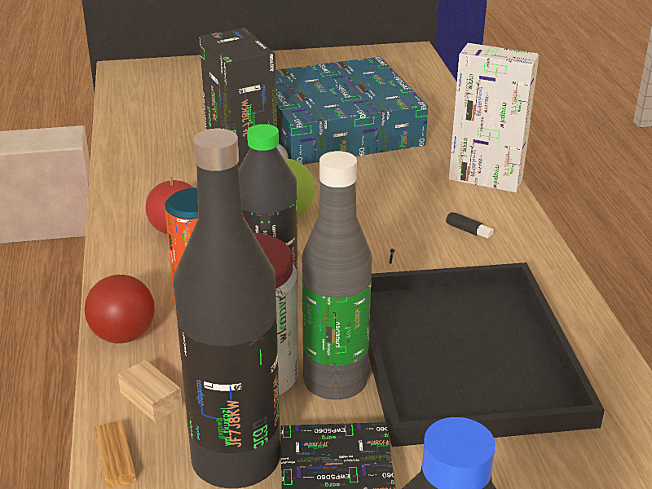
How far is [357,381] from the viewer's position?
892 millimetres

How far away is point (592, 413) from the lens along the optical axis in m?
0.85

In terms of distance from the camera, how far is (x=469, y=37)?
8.783ft

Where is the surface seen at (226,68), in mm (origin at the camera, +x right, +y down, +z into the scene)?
(-118, -209, 1172)

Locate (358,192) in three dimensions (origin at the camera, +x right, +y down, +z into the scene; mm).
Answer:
(39, -63, 1206)

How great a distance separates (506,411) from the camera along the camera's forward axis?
879 mm

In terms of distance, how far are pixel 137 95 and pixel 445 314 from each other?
659 mm

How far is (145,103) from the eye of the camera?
1.42 meters

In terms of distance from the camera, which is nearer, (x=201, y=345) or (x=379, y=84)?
(x=201, y=345)

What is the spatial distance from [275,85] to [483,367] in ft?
1.54

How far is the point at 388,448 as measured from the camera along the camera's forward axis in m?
0.81

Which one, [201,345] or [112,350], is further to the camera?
[112,350]

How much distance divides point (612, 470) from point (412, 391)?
7.32 inches

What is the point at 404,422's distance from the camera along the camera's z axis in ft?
2.76

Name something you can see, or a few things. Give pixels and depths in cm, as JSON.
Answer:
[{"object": "ball", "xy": [119, 309], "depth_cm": 92.0}, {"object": "box", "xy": [347, 110], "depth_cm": 126.4}, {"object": "plug", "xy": [469, 225], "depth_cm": 112.3}, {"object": "block", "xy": [150, 390], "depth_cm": 87.0}]

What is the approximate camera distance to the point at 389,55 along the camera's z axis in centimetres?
156.9

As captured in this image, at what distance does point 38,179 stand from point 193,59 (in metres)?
1.09

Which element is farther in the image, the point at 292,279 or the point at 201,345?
the point at 292,279
